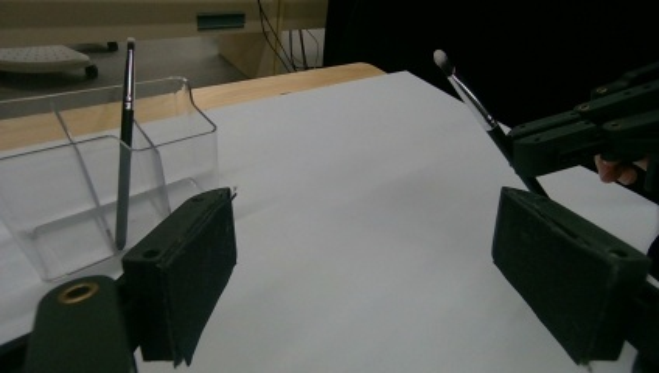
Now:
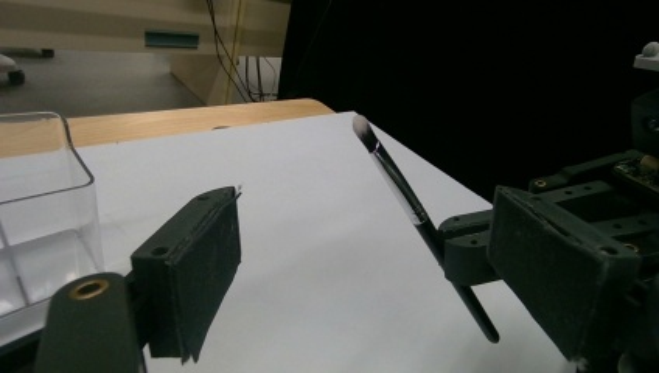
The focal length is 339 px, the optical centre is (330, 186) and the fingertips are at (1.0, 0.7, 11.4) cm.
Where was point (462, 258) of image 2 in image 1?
[529, 152]
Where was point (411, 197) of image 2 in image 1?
[482, 108]
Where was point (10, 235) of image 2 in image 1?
[166, 174]
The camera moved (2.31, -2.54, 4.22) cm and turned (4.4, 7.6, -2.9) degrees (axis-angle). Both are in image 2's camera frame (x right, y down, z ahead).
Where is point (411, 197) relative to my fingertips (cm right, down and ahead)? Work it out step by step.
In image 1: (482, 108)
Lens distortion: small
Without the rotation = (482, 108) rotated by (-4.4, -7.6, 2.9) degrees = (432, 144)
Shift in y = 144 - 197 = -53 px
Pixels from centre = 144 - 186 = -42 px
Depth = (focal length · move down - pixels from centre · move ahead) / shift = (339 · (-2.54) - (-42) · 4.22) / (-53) = (-861.06 - (-177.24)) / (-53) = -683.82 / (-53) = 12.9 cm
Right of the camera = (x - centre x) · depth / focal length = (411 - 330) · 12.9 / 339 = 3.1 cm
Down from the camera = (y - centre y) · depth / focal length = (197 - 186) · 12.9 / 339 = 0.4 cm
Offset = (right, down, depth) - fingertips = (3.1, 0.4, 12.9) - (1.0, 0.7, 11.4) = (2.1, -0.3, 1.5) cm
Between the fingers? no
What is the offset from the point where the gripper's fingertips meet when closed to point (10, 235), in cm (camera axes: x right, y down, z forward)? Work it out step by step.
In image 1: (166, 174)
Lens distortion: small
Without the rotation = (166, 174) rotated by (-4.4, -7.6, 2.9) degrees = (107, 190)
Shift in x = 107 - 10 = 97 px
Pixels from centre = 107 - 330 = -223 px
Depth = (focal length · move right - pixels from centre · move ahead) / shift = (339 · 2.31 - (-223) · 4.22) / 97 = (783.09 - (-941.06)) / 97 = 1724.15 / 97 = 17.8 cm
Right of the camera ≈ -17.0 cm
Down from the camera ≈ 2.6 cm
Offset = (right, down, depth) - fingertips = (-17.0, 2.6, 17.8) - (1.0, 0.7, 11.4) = (-18.0, 1.9, 6.4) cm
Between the fingers? no
